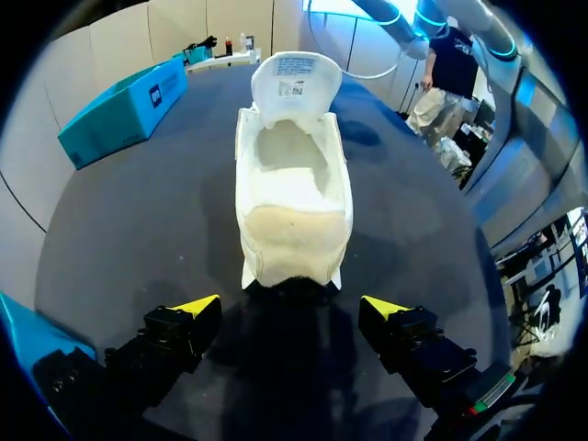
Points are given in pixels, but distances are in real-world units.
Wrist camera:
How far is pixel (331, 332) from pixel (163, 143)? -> Close to 41.4 centimetres.
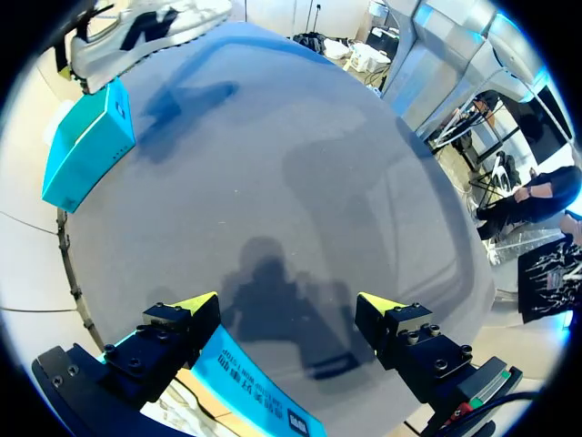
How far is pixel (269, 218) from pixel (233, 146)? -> Close to 16.9 centimetres.
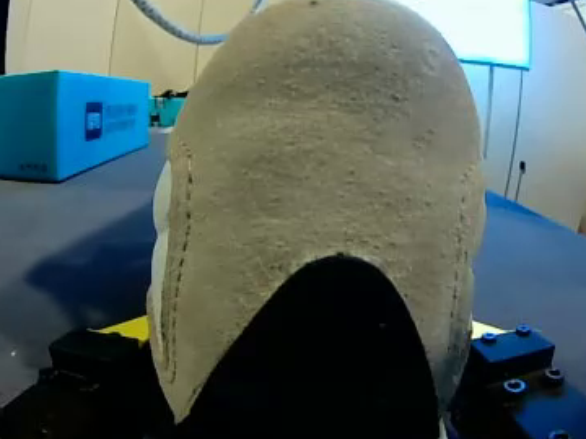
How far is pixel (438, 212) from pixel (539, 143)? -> Close to 266.2 centimetres.
